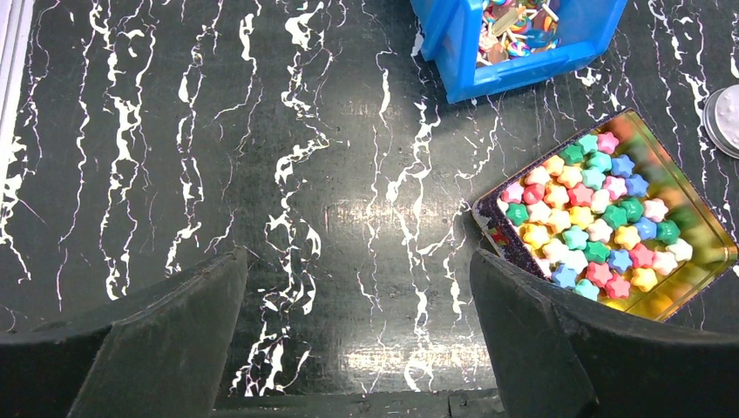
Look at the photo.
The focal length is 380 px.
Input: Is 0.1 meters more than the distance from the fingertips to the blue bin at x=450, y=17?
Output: no
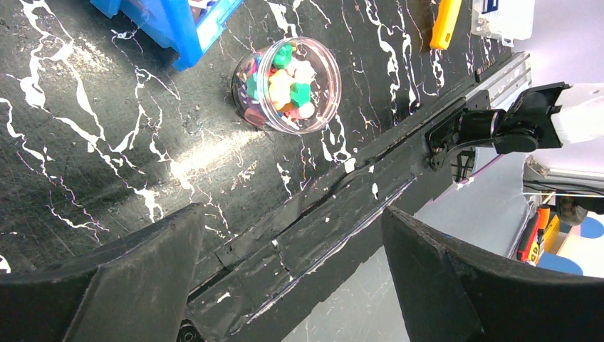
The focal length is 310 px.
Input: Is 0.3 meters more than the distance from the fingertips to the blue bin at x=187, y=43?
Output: yes
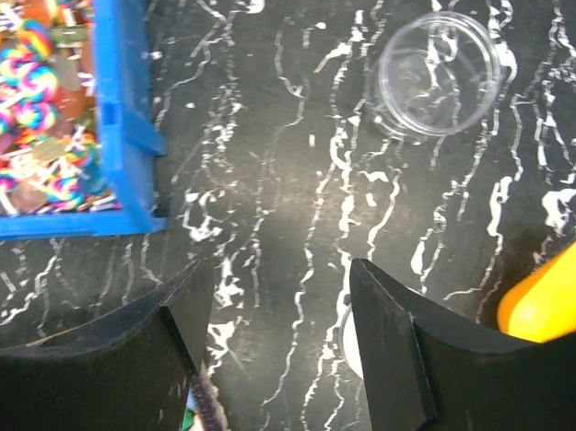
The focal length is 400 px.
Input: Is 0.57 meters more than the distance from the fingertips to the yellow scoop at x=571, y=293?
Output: yes
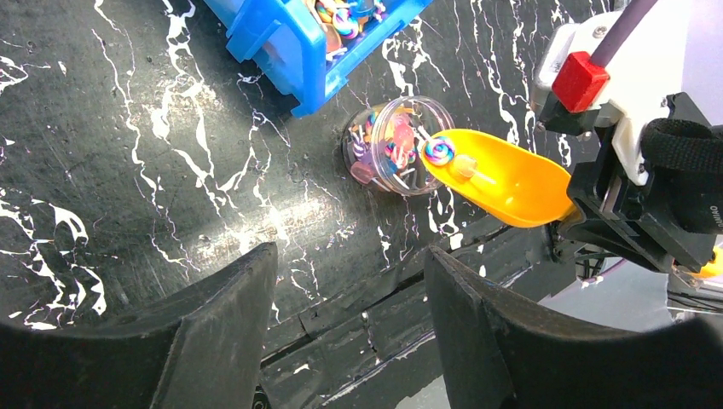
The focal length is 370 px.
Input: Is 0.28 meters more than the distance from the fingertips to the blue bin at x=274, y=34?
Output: yes
